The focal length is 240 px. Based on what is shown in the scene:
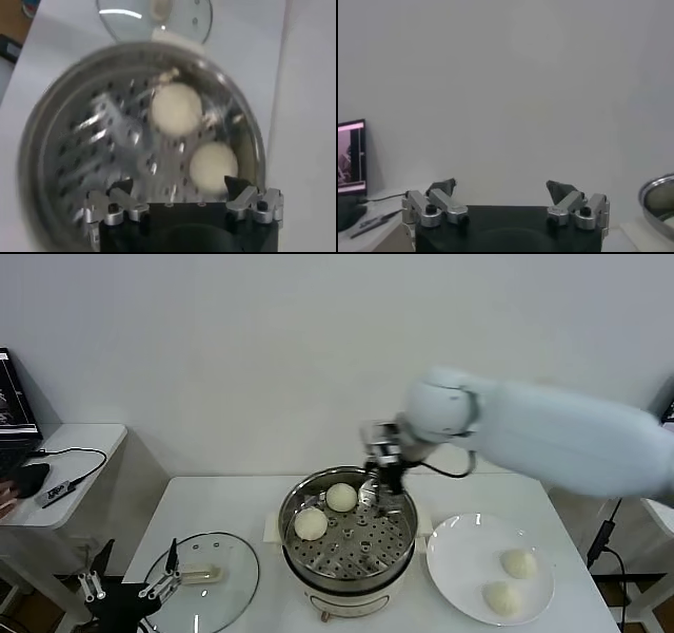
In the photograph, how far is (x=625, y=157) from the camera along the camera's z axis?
692mm

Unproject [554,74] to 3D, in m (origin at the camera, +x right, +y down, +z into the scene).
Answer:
(0.143, -0.153, 0.708)

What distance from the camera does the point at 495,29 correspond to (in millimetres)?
726

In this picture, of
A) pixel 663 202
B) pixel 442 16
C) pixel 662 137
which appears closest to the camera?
pixel 663 202

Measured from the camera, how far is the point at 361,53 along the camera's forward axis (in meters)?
0.779

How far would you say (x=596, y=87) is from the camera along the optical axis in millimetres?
695

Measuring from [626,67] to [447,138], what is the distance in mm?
574

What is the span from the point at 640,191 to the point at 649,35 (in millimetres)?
466

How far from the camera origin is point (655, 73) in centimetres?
67.4

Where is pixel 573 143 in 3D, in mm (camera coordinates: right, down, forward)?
(198, 52, 707)

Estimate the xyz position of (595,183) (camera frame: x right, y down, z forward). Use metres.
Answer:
(0.261, 0.168, 0.703)

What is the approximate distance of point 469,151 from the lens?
2.440 feet

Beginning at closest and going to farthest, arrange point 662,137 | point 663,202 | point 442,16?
point 663,202 < point 662,137 < point 442,16

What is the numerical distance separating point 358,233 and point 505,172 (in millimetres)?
412

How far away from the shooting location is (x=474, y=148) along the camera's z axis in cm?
74.2

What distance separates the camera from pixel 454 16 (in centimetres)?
74.1

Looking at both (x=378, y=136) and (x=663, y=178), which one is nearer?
(x=663, y=178)

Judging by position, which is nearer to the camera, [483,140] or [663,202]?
[663,202]

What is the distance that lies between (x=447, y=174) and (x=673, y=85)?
0.710 m

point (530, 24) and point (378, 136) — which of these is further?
point (378, 136)

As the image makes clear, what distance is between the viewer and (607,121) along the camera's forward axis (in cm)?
69.5

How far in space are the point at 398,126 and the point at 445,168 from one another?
21.3 centimetres

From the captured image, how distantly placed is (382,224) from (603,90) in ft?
2.198
